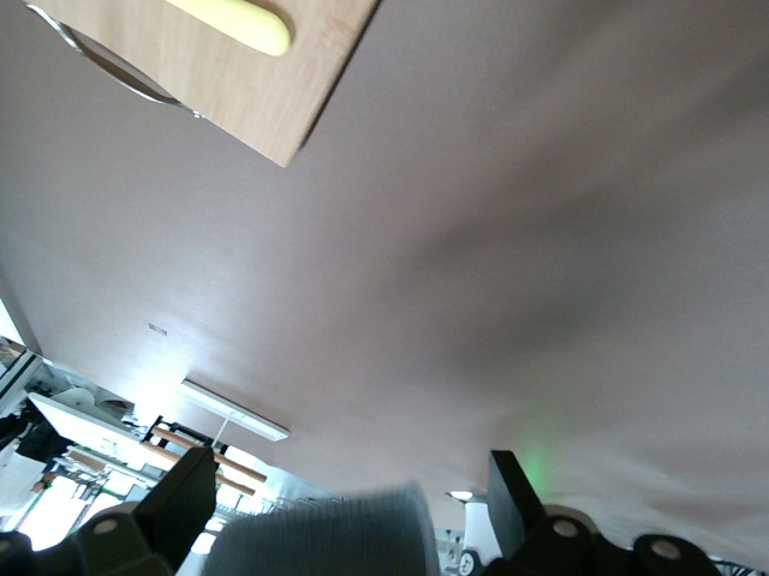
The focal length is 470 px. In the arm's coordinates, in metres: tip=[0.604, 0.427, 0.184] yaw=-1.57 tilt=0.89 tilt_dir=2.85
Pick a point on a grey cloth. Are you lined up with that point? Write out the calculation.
Grey cloth: at (377, 534)
Where the gripper would land if lowered vertically: (470, 144)
Gap right in the image ≈ 0.014 m (measured parallel to the ground, though from here the point appears left of the landing spot)
Gap up in the image ≈ -0.015 m
Image right, in the arm's axes = (cos(yaw), sin(yaw)) = (cos(-1.57), sin(-1.57)) = (0.001, -1.000)
Image up, in the arm's axes = (-sin(yaw), cos(yaw)) = (1.000, 0.001)
Move = gap right × image right + gap up × image up = 0.014 × (0.001, -1.000) + (-0.015) × (1.000, 0.001) = (-0.015, -0.014) m
Goal = tip + move = (0.604, 0.427) + (-0.015, -0.014) = (0.589, 0.413) m
Length of the move = √((-0.015)² + (-0.014)²) = 0.021 m
Lined up (within 0.02 m)? 0.021 ≥ 0.02, so no
